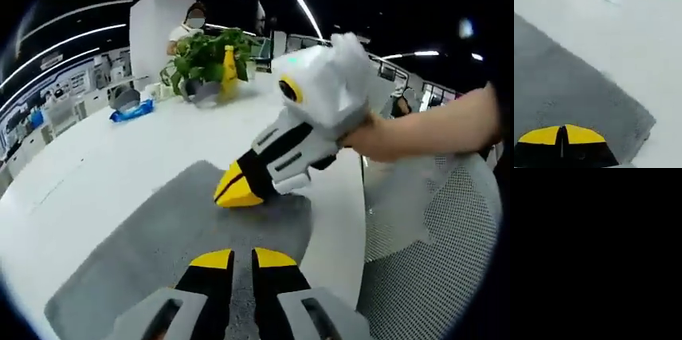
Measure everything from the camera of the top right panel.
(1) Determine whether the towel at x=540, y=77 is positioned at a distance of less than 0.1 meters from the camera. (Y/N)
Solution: N.
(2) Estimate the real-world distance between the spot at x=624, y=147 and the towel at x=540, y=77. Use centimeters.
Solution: ~12.3 centimeters.
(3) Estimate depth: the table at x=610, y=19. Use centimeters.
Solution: ~34.1 centimeters.
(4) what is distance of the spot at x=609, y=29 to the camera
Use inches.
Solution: ~12.1 inches.
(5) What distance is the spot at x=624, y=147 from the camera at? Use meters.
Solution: ~0.150 meters.
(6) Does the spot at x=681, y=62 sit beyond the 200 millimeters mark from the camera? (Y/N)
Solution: Y.
